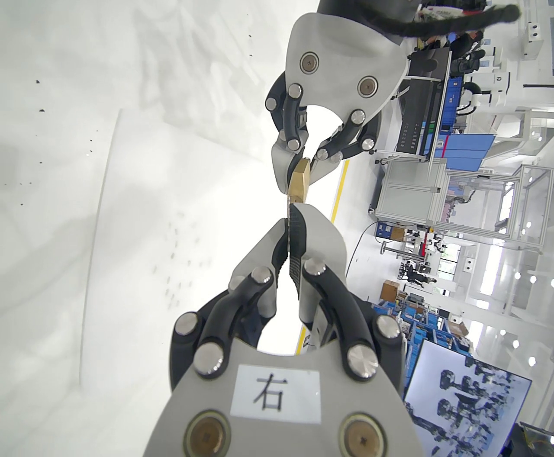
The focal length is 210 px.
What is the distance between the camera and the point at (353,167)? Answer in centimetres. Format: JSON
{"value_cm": 246.1}
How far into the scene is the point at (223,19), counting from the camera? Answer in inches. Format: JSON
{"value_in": 9.3}
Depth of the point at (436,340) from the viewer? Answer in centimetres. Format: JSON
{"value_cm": 409.7}
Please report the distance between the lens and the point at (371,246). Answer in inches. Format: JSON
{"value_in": 147.2}
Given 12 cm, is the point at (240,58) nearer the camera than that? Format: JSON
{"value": false}
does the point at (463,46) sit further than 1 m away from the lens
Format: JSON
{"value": true}
